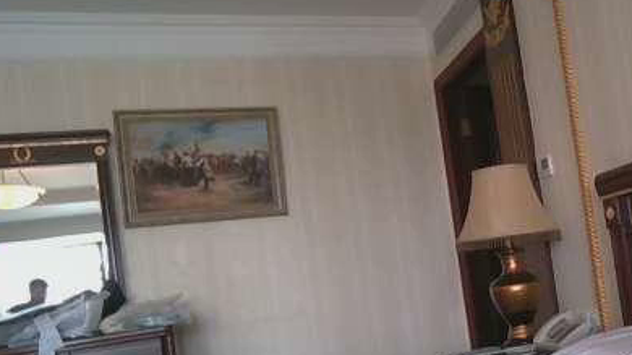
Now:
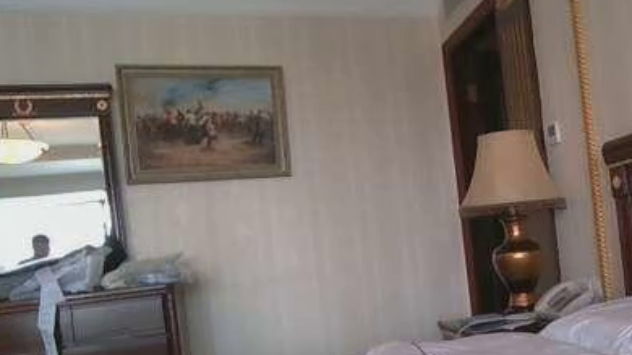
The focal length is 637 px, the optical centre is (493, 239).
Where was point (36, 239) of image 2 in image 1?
[33, 283]
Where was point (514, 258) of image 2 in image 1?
[512, 291]
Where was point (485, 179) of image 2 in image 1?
[480, 213]
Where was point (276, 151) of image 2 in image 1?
[272, 190]
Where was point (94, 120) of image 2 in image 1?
[92, 165]
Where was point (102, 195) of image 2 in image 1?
[100, 237]
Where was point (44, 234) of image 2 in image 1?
[42, 278]
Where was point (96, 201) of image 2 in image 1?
[93, 243]
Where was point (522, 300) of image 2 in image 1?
[521, 332]
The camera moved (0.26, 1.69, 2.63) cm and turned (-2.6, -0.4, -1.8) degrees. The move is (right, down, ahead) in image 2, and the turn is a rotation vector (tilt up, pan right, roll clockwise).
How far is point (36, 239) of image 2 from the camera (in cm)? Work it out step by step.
In image 1: (33, 283)
Lens distortion: too large to triangulate
Depth by eye ≈ 301.2 cm
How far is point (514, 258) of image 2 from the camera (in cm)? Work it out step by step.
In image 1: (512, 291)
Lens distortion: small
Corrected for the turn = (512, 291) rotated by (2.6, 0.4, 1.8) degrees = (515, 263)
Parallax in y = 263 - 258 = 5 px, too small to triangulate
Depth by eye ≈ 252.9 cm
